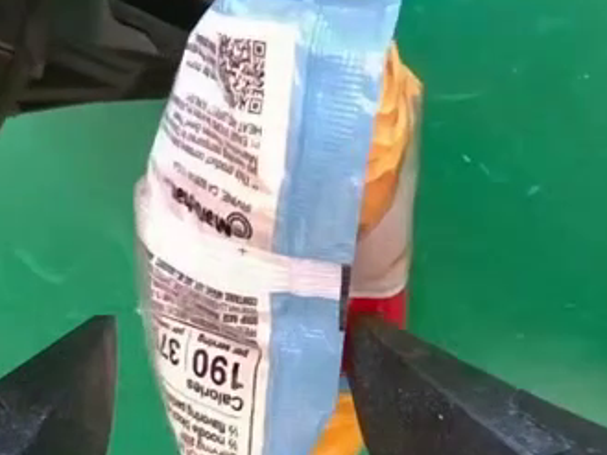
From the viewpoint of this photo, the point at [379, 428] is 9 cm away.
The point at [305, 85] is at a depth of 9 cm.
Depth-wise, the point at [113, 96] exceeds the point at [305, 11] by 7 cm.
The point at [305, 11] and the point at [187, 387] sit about 7 cm from each other.
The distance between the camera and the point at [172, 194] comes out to 11 cm.
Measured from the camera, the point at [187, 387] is 11 cm away.
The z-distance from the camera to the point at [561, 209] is 15 cm.
